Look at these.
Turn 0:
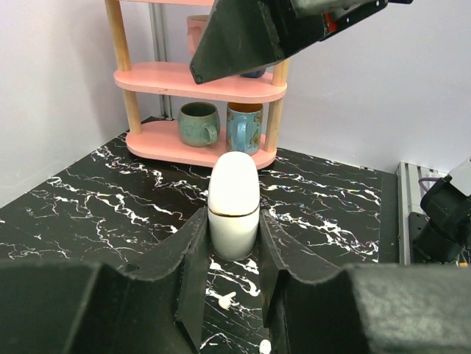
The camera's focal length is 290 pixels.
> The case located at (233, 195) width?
Approximately 2.2 centimeters
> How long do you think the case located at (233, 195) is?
Approximately 4.9 centimeters
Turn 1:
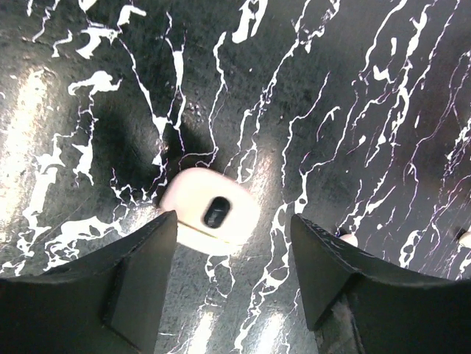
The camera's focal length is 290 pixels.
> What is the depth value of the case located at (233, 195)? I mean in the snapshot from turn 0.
Approximately 11.7 centimeters
